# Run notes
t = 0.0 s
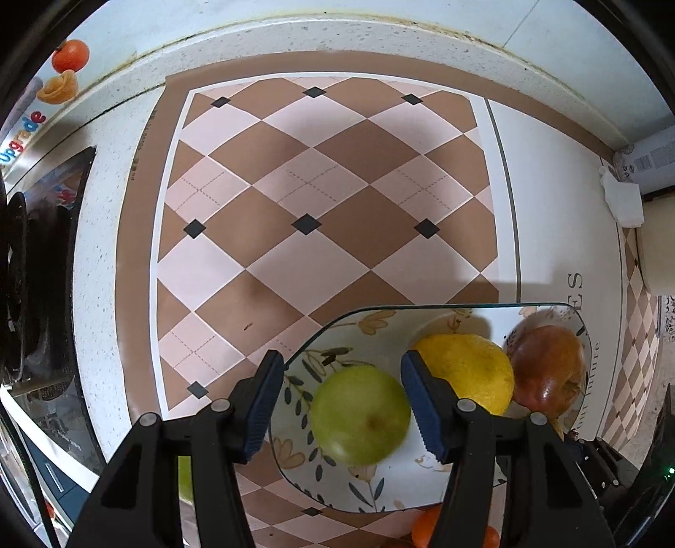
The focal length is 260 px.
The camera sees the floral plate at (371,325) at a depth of 148 mm.
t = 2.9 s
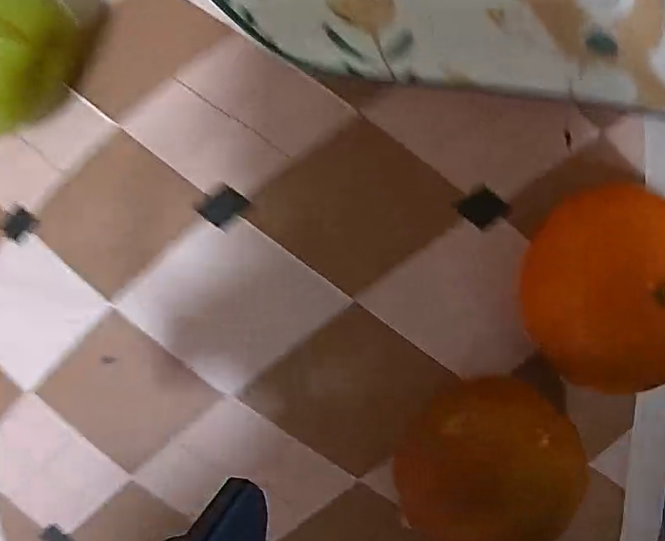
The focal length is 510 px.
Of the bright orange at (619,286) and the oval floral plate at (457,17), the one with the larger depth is the oval floral plate.
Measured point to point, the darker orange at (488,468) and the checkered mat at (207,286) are 102 mm apart.
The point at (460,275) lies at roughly 160 mm from the camera.
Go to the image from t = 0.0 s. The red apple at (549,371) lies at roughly 112 mm from the camera.
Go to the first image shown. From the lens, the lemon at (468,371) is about 110 mm away.
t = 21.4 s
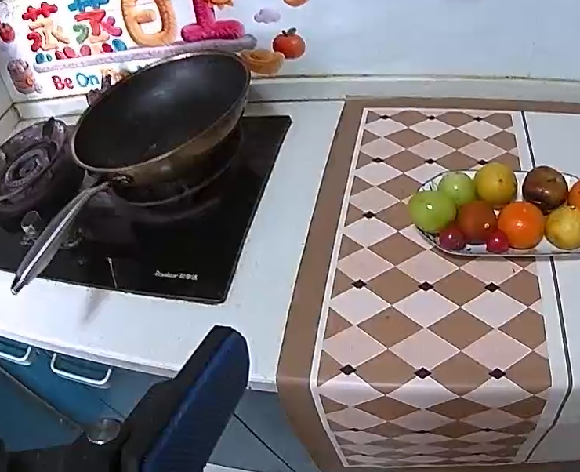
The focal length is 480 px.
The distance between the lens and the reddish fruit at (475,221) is 560 mm.
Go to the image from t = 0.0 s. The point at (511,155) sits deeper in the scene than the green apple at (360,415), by 71 mm.
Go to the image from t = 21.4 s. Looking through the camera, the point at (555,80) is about 749 mm away.
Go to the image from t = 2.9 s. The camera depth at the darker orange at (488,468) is 112 mm.
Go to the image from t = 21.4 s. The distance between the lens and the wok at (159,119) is 817 mm.
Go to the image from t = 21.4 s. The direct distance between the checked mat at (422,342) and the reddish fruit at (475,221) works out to 164 mm.
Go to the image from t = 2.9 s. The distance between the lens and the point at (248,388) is 163 mm.
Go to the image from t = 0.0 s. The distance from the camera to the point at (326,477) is 148 mm.
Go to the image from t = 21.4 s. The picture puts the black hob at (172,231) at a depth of 731 mm.
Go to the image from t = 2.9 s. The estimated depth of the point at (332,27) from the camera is 146 mm.
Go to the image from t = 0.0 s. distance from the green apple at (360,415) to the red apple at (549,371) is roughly 117 mm
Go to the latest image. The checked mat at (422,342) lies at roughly 533 mm from the camera.
